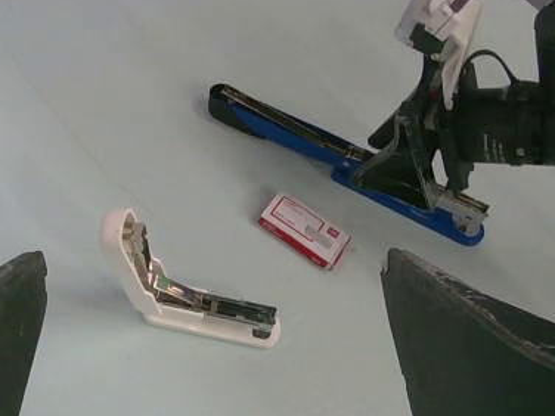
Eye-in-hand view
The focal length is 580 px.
(1) From the spot at [433, 43], how far is the spot at [86, 404], in inches? Tell me briefly.
Solution: Around 13.4 inches, point to point.
(2) From the spot at [83, 80], how far is the spot at [155, 151], in inches? Tell me briefly.
Solution: Around 4.1 inches, point to point.
(3) From the spot at [248, 12], how far is the spot at [242, 241], in inches? Tell me briefly.
Solution: Around 11.9 inches, point to point.
(4) how far away is the spot at [83, 80] from the camera in this shot
(Unit: inches) Tell me briefly.
Solution: About 20.9 inches.
(5) What's the distance to the spot at [242, 241] from the camera position, in inches? Answer in a sentence.
Solution: The camera is 19.3 inches from the spot at [242, 241].
(6) Is the spot at [390, 413] in excess of 40 inches from the lens?
Solution: no
(7) Tell me how far into the scene the spot at [86, 404] sits, measured from the camera. (Unit: inches) Tell me briefly.
Solution: Around 15.0 inches.
(8) As seen in the photo, which lies farther from the camera: the spot at [433, 43] or the spot at [248, 12]? Answer in a sentence.
Solution: The farther one is the spot at [248, 12].
